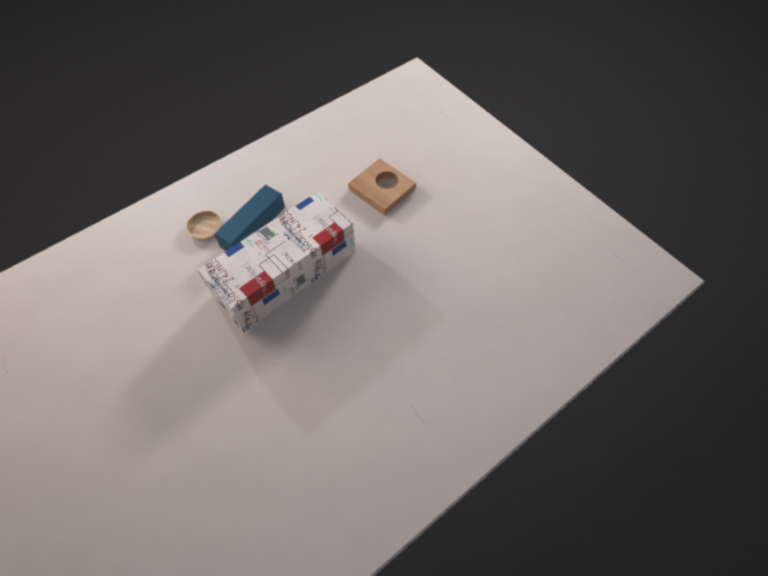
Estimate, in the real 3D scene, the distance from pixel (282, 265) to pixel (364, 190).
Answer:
7.9 inches
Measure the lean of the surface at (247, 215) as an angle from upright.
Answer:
89 deg
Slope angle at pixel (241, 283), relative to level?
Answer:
0 deg
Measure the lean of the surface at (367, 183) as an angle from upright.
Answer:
90 deg
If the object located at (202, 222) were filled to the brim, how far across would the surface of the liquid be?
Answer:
1.9 inches
